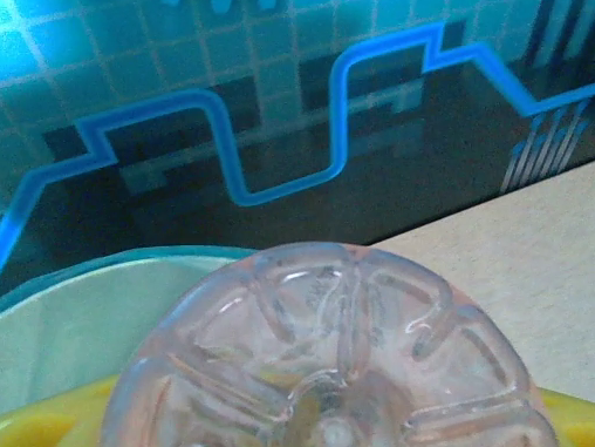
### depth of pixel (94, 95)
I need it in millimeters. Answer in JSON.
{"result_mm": 353}

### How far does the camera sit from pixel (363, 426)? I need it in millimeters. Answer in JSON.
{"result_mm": 63}

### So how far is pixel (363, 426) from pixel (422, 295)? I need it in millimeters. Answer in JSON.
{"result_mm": 26}

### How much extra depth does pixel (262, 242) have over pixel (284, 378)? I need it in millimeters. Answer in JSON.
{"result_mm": 472}

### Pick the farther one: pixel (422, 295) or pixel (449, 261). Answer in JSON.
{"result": "pixel (449, 261)"}

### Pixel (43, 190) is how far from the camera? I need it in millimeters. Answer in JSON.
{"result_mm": 392}

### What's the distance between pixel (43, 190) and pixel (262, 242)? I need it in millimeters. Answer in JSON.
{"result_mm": 234}

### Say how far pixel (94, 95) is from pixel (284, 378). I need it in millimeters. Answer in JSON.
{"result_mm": 344}

